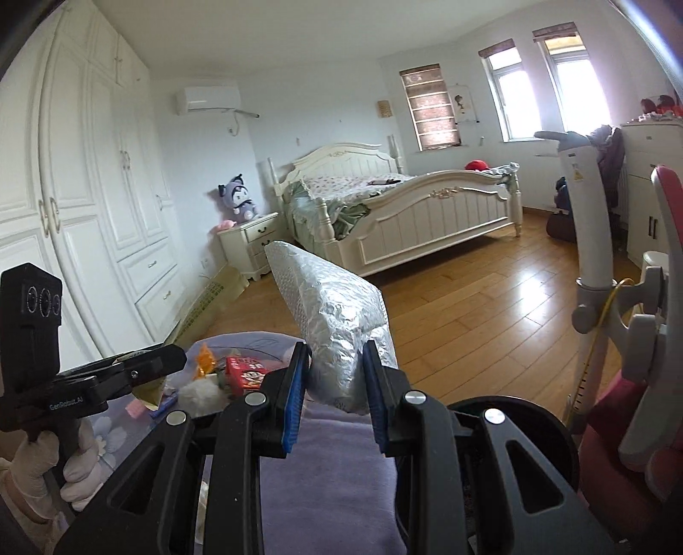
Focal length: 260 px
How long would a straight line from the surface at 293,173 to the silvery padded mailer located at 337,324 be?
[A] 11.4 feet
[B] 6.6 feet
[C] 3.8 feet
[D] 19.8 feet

[A] 11.4 feet

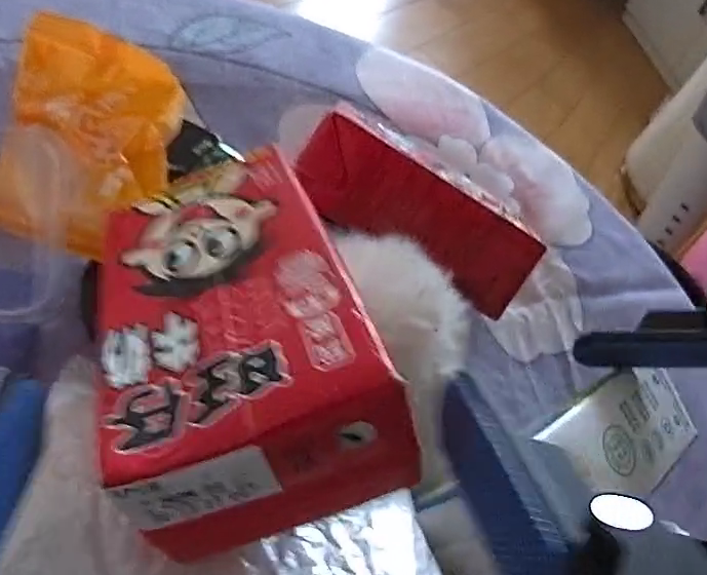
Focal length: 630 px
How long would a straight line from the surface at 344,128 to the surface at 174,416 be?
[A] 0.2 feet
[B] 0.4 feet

[B] 0.4 feet

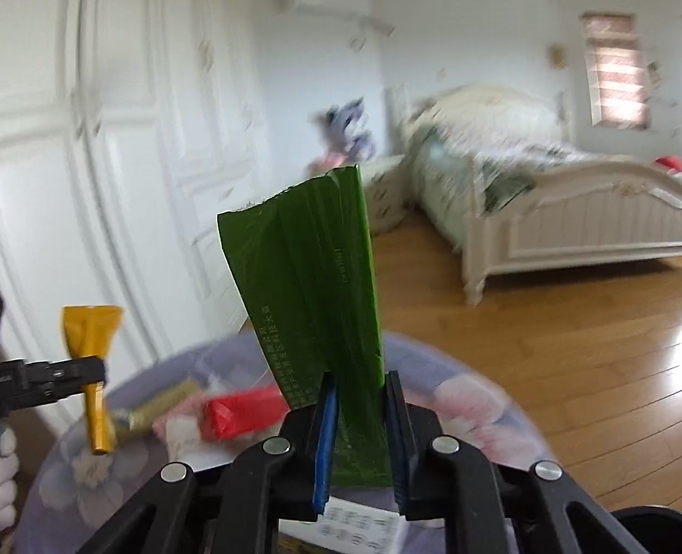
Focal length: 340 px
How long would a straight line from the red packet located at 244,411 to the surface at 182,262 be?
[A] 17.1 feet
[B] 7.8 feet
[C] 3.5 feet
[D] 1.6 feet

[C] 3.5 feet

